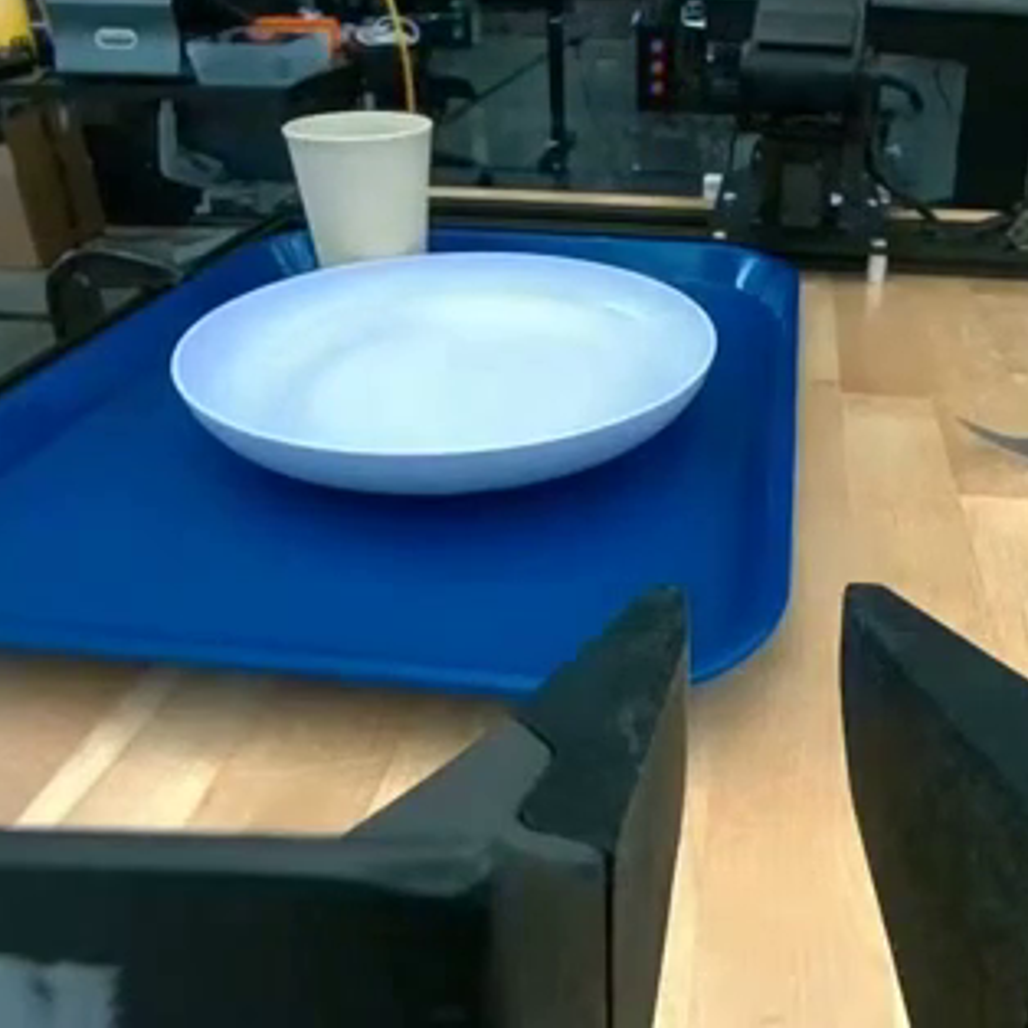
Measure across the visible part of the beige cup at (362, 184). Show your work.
True size: about 7.0 cm
Edges: (303, 192), (427, 177)
Apparent size = sqrt((427 - 303)^2 + (192 - 177)^2) = 125 px
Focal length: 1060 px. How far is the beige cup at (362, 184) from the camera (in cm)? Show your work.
Distance from the camera = focal length * true size / apparent size = 1060 * 7.0 / 125 = 59.4 cm
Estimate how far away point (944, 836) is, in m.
0.076
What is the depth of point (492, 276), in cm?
59.3
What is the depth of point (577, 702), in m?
0.077
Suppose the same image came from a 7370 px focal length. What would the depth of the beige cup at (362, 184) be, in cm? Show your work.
Distance from the camera = focal length * true size / apparent size = 7370 * 7.0 / 125 = 412.7 cm
